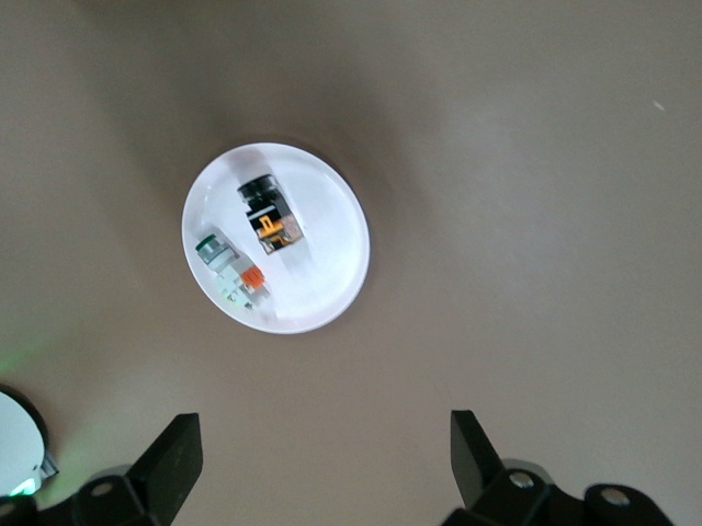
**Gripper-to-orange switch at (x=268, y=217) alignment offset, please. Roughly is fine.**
0.06 m to the left / 0.08 m up.

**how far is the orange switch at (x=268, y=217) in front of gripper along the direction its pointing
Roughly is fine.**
0.21 m.

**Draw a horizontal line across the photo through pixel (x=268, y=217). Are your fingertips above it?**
No.

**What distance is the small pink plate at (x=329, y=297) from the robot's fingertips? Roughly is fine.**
0.25 m.

